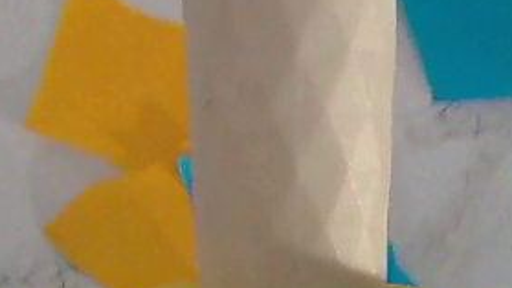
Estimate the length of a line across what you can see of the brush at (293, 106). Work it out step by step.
Physical size ≈ 1.9 cm
Opposite edges: (191, 106), (391, 106)
Size in the image = 391 - 191 = 200 px
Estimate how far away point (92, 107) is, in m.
0.19
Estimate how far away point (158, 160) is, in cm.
18.5
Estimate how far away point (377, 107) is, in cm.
6.8
